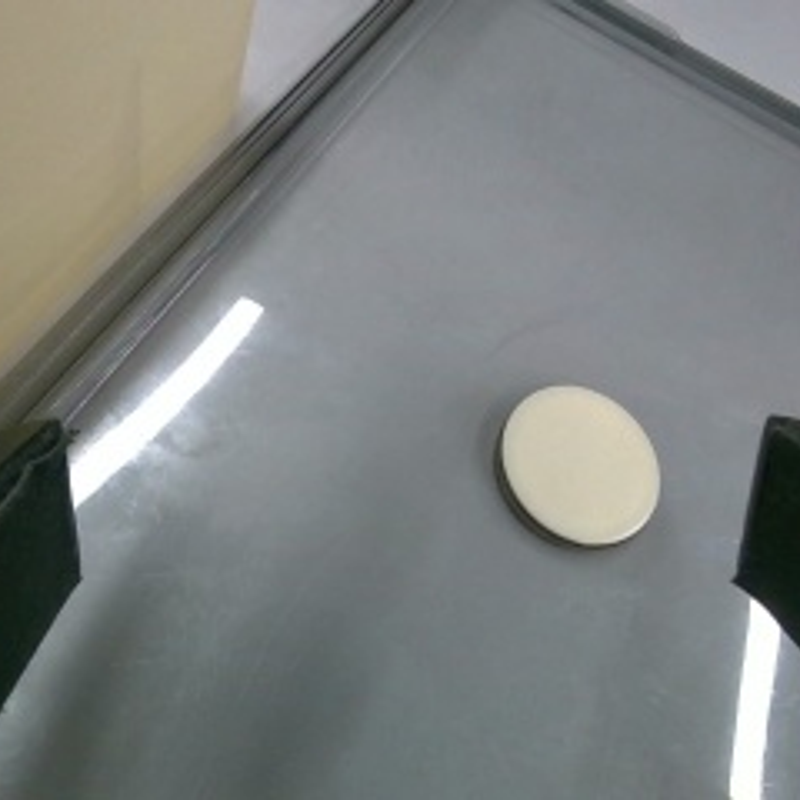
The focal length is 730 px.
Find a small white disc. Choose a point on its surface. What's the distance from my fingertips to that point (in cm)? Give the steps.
Where the fingertips would meet: pixel (398, 448), depth: about 11.4 cm
Small white disc: pixel (575, 461), depth: about 15.1 cm
Ahead = object depth - fingertip depth = 15.1 - 11.4 = 3.7 cm
Right of the fingertips: about 4.0 cm
Down from the fingertips: about 0.5 cm
Straight-line distance = sqrt(ahead^2 + right^2 + down^2) = sqrt(3.7^2 + 4.0^2 + 0.5^2) = 5.5 cm
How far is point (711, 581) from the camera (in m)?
0.15
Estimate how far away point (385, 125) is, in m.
0.19
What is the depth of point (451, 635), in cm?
13.5
